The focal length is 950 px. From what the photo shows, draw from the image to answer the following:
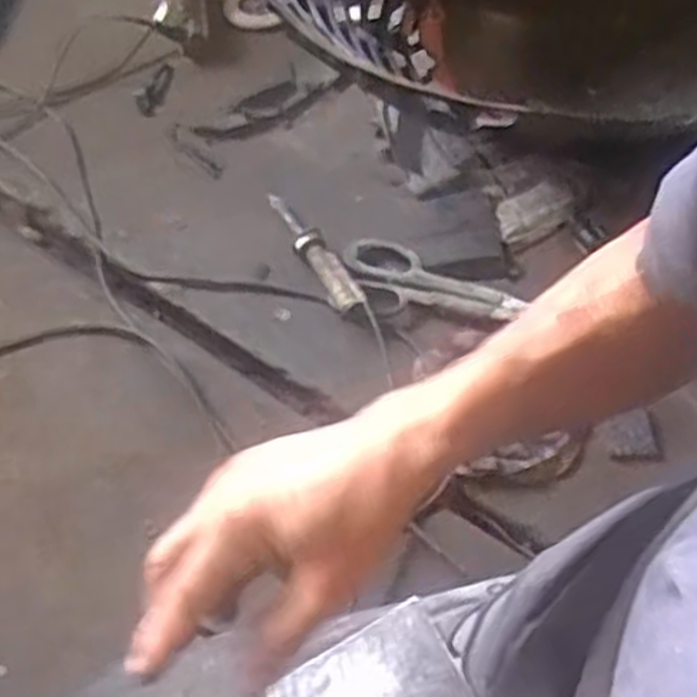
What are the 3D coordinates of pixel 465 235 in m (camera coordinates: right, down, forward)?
(0.116, -0.112, 0.949)

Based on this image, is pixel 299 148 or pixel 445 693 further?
pixel 299 148

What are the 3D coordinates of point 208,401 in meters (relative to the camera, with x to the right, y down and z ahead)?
(-0.129, 0.049, 0.867)

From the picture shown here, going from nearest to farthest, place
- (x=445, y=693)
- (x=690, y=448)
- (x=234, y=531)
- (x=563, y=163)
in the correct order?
(x=234, y=531) < (x=445, y=693) < (x=690, y=448) < (x=563, y=163)

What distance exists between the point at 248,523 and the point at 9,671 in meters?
0.45

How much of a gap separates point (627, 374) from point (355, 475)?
0.13 m

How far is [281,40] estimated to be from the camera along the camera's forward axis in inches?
42.75

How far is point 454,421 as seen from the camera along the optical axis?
1.338 ft

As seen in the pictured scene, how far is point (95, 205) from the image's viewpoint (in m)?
0.99

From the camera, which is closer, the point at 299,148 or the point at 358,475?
the point at 358,475

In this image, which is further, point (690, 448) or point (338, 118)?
point (338, 118)

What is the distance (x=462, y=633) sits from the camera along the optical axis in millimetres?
494

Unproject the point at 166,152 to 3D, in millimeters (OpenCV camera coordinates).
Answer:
(-198, -213, 1023)

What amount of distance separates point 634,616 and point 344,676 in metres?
0.16

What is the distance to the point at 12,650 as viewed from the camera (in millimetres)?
735

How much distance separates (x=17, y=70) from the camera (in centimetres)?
106.2

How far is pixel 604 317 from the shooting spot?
0.44m

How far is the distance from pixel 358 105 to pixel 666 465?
50.1 centimetres

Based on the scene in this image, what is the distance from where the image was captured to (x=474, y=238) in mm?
950

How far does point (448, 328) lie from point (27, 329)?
404 millimetres

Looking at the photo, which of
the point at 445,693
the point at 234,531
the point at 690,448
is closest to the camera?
the point at 234,531

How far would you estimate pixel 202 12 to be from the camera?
3.596 feet

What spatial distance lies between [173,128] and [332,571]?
0.75 meters
